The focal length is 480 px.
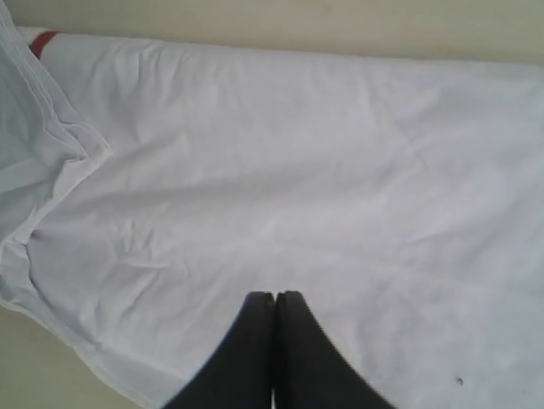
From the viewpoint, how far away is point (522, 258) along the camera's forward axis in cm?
21.7

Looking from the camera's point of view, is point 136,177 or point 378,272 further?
point 136,177

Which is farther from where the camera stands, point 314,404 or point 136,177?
point 136,177

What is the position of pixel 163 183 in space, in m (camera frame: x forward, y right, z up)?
(0.291, -0.066, 0.013)

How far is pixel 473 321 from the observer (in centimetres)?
22.2

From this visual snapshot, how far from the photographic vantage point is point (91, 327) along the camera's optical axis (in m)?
0.30

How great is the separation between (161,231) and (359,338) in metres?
0.13

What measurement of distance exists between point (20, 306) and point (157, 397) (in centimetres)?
10.9

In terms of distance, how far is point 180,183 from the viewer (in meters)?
0.29

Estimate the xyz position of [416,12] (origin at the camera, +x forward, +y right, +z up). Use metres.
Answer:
(0.250, 0.075, 0.100)

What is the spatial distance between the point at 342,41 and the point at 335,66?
0.048 ft

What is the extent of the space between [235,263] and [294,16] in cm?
14.7

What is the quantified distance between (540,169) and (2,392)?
359 mm

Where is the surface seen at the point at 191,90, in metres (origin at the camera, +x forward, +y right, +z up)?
(0.302, -0.051, 0.072)

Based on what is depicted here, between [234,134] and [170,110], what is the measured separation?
0.167ft

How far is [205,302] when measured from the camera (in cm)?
27.5

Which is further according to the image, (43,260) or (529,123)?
(43,260)

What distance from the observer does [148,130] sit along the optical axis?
30.6 cm

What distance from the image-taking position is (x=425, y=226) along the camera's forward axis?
0.773 ft

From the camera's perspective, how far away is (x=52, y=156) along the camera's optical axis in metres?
0.32

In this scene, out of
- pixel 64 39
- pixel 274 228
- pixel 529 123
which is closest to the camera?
pixel 529 123

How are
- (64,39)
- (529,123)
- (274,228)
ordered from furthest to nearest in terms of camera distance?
(64,39) > (274,228) > (529,123)

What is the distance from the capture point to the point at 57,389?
31.6 cm
